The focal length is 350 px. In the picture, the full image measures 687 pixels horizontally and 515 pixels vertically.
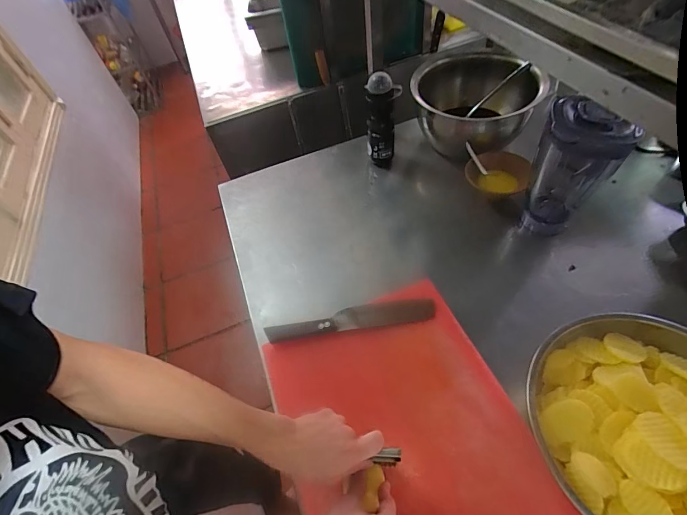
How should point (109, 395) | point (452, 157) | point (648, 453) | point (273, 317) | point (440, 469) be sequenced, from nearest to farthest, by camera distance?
point (109, 395)
point (648, 453)
point (440, 469)
point (273, 317)
point (452, 157)

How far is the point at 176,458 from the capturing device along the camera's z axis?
415mm

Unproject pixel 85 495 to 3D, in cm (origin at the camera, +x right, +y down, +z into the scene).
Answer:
(-19.8, 18.2, 27.0)

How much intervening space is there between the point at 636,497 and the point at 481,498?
7.08 inches

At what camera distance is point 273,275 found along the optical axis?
31.50 inches

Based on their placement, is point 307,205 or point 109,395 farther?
point 307,205

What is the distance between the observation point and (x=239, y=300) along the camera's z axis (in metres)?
1.832

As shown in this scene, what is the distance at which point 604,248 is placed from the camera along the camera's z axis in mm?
783

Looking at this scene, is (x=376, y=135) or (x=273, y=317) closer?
(x=273, y=317)

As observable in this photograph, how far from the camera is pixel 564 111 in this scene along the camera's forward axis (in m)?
0.650

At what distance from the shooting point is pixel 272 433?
1.361 ft

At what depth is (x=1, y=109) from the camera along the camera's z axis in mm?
1502

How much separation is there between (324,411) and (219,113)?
48.34 inches

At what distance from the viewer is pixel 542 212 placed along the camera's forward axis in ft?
2.550

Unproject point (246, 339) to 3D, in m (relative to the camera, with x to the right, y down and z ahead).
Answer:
(-0.485, 0.410, 1.764)

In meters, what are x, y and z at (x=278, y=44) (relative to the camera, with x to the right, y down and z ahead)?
(-0.316, -1.040, 1.722)

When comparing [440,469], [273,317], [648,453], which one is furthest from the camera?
[273,317]

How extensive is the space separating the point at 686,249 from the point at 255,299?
935 mm

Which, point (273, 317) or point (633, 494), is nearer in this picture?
point (633, 494)

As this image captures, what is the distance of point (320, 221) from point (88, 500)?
2.301 feet

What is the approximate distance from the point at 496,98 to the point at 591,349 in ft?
2.602

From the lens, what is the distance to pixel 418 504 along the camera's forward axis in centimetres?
50.3

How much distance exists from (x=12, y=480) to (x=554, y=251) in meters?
0.894
